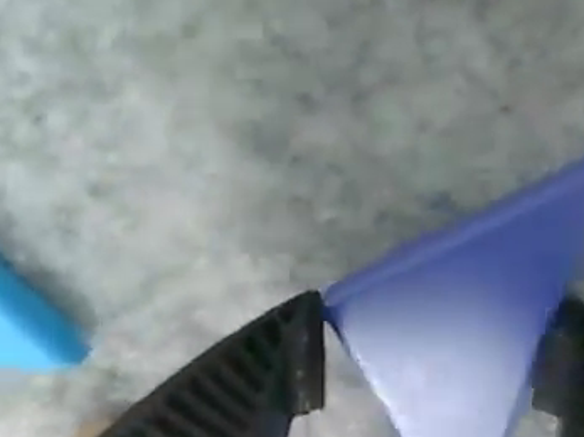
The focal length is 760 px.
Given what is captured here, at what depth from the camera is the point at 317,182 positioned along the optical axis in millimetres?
119

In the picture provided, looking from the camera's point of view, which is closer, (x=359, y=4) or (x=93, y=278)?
(x=359, y=4)

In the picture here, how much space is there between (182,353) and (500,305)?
0.06 metres

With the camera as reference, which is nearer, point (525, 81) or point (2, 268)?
point (525, 81)

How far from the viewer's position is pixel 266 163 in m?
0.12

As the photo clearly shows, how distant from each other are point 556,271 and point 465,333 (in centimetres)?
1.6

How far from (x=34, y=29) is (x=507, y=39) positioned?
0.07 meters

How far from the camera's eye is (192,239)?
0.13 m

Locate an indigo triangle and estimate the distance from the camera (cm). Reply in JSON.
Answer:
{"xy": [480, 284], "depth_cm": 10.8}

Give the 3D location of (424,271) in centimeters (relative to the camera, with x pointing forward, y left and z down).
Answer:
(10.9, -1.9, 0.8)

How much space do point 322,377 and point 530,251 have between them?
36 mm

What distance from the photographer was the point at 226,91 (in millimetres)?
119

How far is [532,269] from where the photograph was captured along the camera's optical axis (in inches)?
4.19

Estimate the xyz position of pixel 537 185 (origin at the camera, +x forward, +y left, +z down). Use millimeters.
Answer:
(108, -36, -5)

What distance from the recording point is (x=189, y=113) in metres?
0.12

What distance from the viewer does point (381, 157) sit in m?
0.12

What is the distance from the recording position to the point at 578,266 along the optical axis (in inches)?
4.41
